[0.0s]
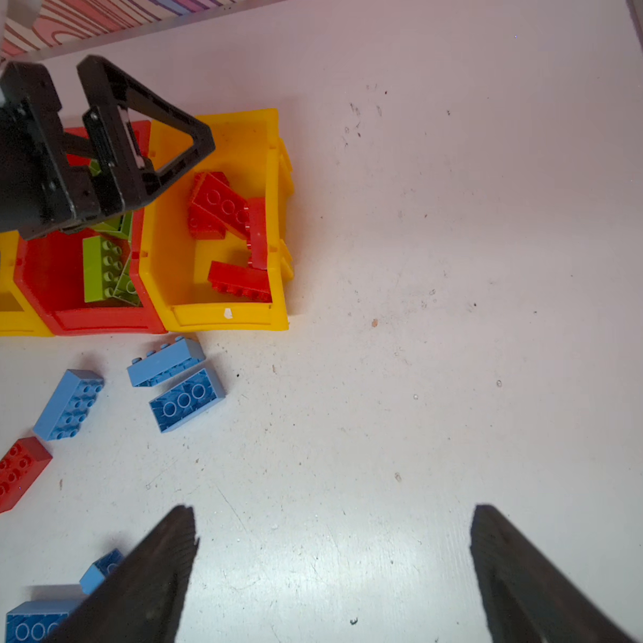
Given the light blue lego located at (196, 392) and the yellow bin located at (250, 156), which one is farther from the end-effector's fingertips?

yellow bin

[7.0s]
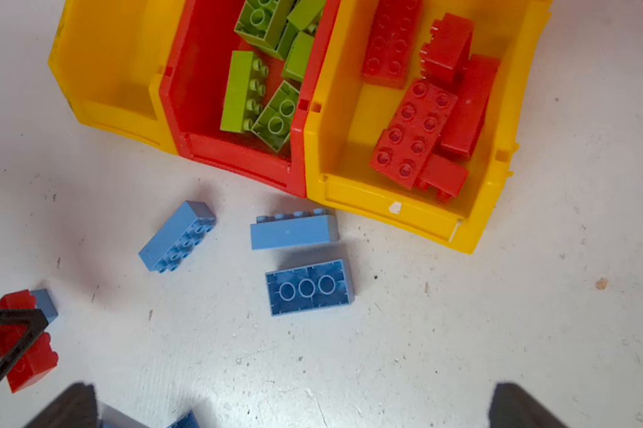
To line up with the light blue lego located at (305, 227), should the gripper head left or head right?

right

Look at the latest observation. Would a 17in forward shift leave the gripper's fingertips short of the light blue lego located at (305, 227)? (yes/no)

No

